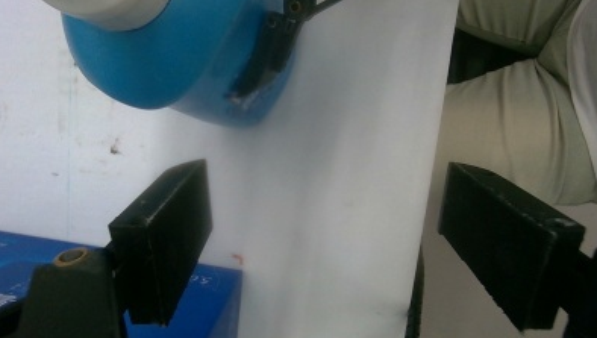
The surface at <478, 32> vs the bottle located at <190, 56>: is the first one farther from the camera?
Yes.
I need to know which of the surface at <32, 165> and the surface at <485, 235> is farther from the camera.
The surface at <32, 165>.
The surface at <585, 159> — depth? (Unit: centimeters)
35.4 centimetres.
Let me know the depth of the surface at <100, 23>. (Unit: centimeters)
8.0 centimetres.
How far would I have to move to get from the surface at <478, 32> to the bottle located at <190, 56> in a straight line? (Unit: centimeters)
44.4 centimetres.
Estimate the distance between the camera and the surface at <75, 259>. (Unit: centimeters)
6.1 centimetres.
